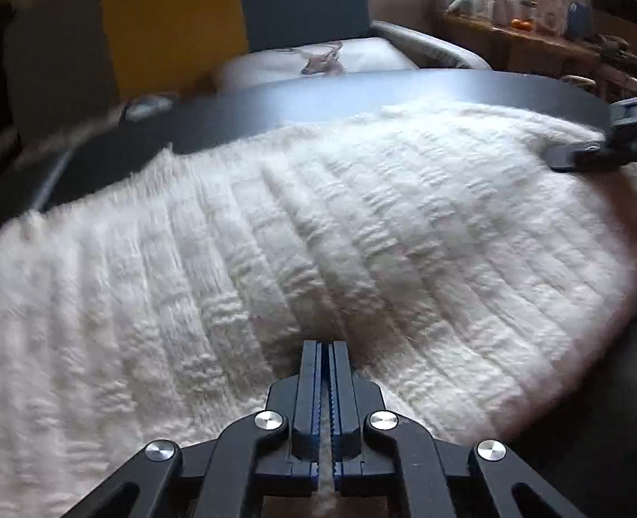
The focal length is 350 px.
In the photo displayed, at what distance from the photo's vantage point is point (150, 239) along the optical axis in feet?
0.478

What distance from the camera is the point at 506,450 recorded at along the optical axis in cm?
6.0

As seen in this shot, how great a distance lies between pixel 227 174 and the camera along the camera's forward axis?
18.0 centimetres

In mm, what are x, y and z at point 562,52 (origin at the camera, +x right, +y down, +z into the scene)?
(813, -686, 792)

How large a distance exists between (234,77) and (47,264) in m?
0.719

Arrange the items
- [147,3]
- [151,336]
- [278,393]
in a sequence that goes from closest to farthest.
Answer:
1. [278,393]
2. [151,336]
3. [147,3]

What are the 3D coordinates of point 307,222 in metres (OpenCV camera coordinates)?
(-0.004, -0.015, 0.141)

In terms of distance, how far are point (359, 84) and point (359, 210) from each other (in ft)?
1.077

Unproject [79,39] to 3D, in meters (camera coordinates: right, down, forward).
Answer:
(-0.655, -0.598, 0.639)

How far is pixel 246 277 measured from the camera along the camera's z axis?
0.126m

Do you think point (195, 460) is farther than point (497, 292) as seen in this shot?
No

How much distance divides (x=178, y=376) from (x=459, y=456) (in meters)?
0.087

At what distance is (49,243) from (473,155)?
0.235 metres

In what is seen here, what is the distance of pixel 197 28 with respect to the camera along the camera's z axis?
73.4cm

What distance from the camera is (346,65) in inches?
27.85

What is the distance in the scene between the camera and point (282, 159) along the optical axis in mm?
185

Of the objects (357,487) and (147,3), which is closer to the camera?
(357,487)

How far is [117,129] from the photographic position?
37.4 centimetres

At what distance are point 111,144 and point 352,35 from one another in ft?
2.613

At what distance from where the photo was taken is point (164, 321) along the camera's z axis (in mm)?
115

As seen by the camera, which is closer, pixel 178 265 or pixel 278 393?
pixel 278 393

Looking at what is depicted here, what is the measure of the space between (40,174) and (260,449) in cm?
44.6

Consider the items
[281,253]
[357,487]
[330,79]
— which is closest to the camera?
[357,487]
